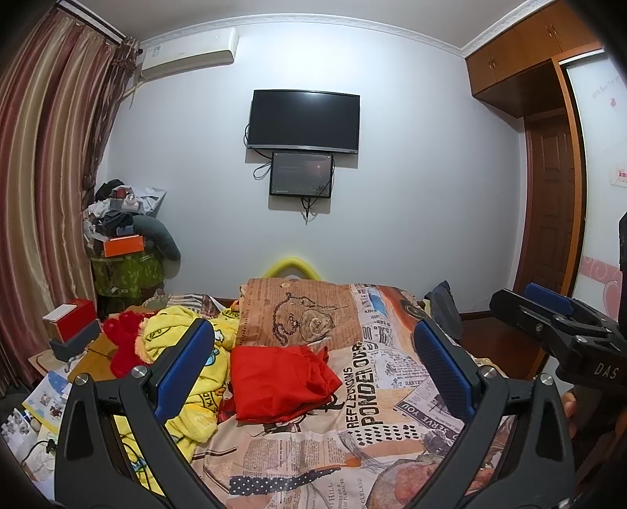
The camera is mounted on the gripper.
> The yellow garment seen at (202, 387) from point (137, 188), distance? I need it in m.
Around 1.64 m, point to point.
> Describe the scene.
A bedroom has a bed with a newspaper-print cover, with red and yellow fabric lying on it. Two dark screens and an air conditioner are mounted on the pale wall, and a long striped curtain hangs on the left beside piles of clutter. Black gripper jaws with blue pads reach in from the bottom and right edges.
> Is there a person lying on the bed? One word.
No
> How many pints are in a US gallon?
Eight pints
> What's the depth of the yellow garment seen at (202, 387) in this frame? I need it in m.
Roughly 0.42 m from the viewpoint.
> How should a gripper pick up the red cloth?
Pinch a raised fold near its middle and lift slowly so it doesn't drag other fabric along.
